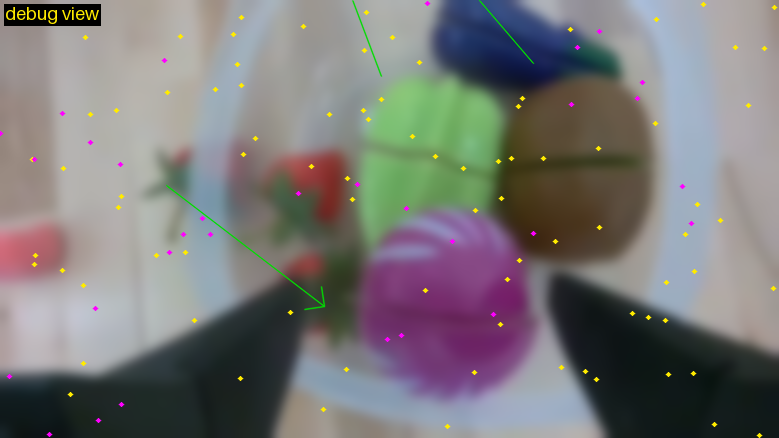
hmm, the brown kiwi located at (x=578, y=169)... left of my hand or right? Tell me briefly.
Right, I think.
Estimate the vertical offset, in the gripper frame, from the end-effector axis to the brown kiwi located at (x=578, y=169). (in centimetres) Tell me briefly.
2.8 centimetres up in the wrist view.
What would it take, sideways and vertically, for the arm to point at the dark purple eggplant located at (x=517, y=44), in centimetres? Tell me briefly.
Roughly 3.6 centimetres right and 6.6 centimetres up.
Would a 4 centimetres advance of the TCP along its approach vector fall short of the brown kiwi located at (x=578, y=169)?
Nope.
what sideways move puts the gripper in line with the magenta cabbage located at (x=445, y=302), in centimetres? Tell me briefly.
Just about 0.3 centimetres right.
